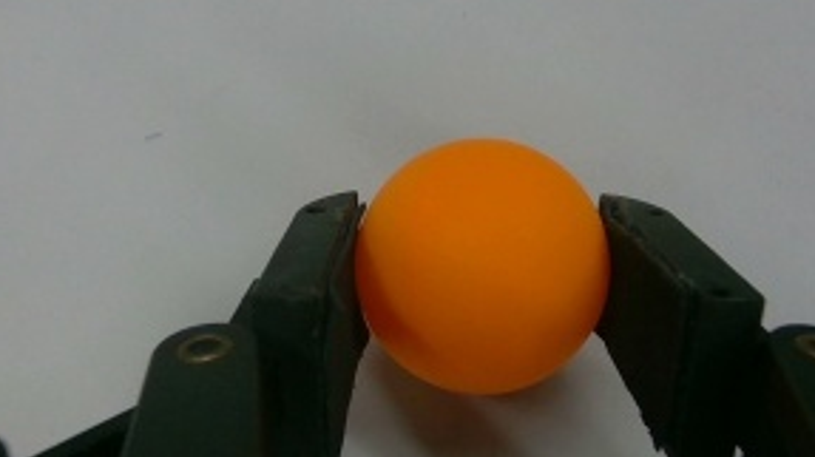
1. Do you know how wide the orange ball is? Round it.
~3 centimeters
